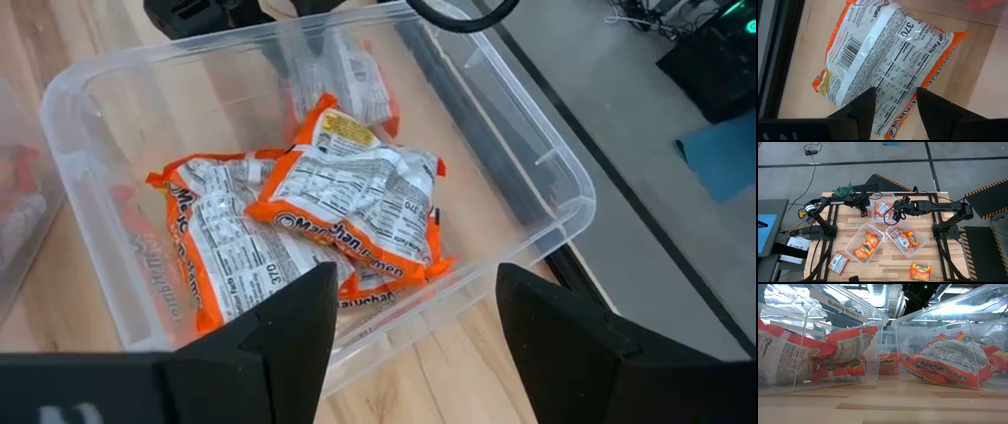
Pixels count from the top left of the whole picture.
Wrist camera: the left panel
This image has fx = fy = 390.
Quick sanity check: is the tub at (x=555, y=176) closer than 11 cm to the end effector tips?
=> No
